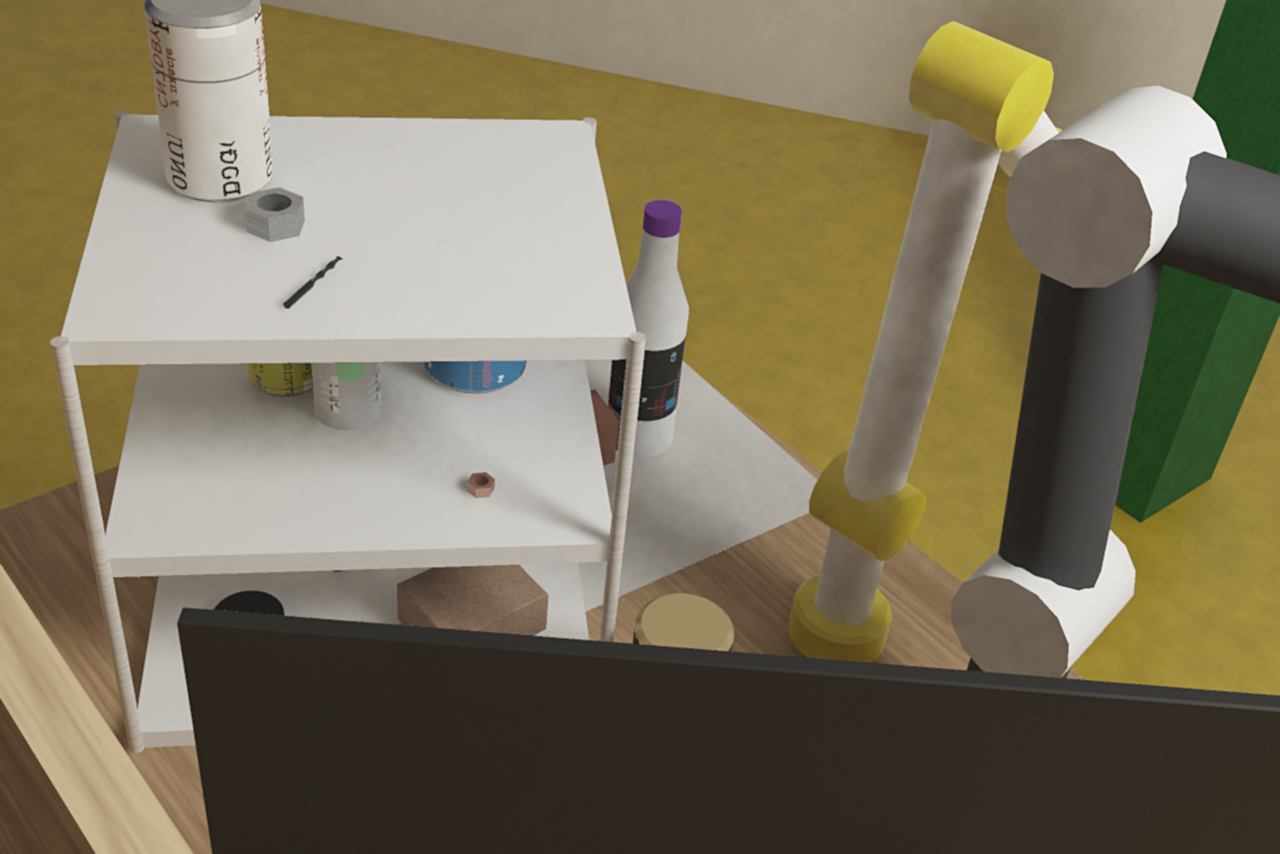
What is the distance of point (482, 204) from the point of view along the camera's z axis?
3.194 ft

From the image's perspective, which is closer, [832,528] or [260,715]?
[260,715]

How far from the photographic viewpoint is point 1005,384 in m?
2.716

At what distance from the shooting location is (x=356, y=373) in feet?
3.326

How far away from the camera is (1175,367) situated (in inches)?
90.04

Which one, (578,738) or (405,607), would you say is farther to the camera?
(405,607)

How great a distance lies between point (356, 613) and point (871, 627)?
15.12 inches

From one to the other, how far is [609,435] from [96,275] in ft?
1.688

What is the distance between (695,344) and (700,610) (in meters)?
1.737

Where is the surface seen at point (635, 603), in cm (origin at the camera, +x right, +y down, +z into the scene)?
(-0.4, 13.8, 118.7)

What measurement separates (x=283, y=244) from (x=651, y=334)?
1.301ft

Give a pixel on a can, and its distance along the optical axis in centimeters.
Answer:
(211, 96), 90.0 centimeters

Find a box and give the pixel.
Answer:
[474, 599]

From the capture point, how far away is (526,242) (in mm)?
943

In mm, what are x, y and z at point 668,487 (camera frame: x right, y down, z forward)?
(24, 52, 1297)

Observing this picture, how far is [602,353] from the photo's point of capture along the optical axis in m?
0.879

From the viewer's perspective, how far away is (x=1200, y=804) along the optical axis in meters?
0.586

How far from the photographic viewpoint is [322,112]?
10.778ft

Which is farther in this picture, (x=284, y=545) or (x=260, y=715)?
(x=284, y=545)
